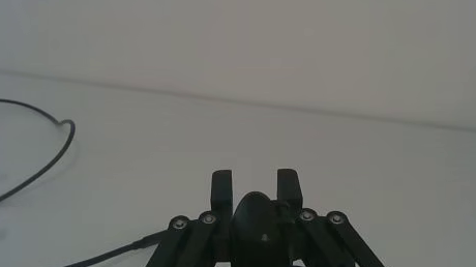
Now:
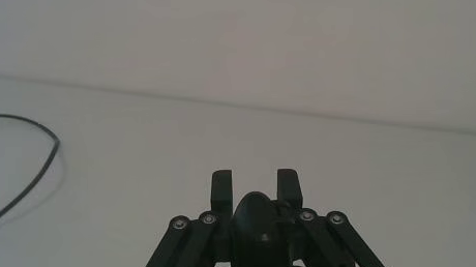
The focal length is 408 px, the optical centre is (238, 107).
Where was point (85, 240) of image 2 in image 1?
[83, 230]
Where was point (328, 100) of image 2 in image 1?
[329, 97]
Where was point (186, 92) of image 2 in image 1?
[187, 86]
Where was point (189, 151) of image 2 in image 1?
[189, 144]
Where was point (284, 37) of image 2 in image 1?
[286, 33]
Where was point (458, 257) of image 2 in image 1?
[457, 255]
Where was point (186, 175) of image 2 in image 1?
[186, 168]
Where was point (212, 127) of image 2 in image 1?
[213, 121]
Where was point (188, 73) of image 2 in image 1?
[190, 67]
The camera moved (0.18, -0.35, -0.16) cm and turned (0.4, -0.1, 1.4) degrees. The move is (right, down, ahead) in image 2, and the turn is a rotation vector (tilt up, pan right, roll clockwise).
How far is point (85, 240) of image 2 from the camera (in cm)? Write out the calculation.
Match in image 1: (83, 230)
Lens distortion: small
Without the rotation = (83, 230) rotated by (-0.4, 0.1, -1.4) degrees = (87, 237)
Disparity in y = 237 - 240 = -3 px, too small to triangulate
Depth by eye: about 33.3 cm
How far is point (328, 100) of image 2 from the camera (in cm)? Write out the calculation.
Match in image 1: (329, 97)
Lens distortion: small
Without the rotation = (329, 97) rotated by (-0.4, 0.1, -1.4) degrees = (329, 98)
Disparity in y = 98 - 100 = -2 px, too small to triangulate
Depth by eye: about 57.2 cm
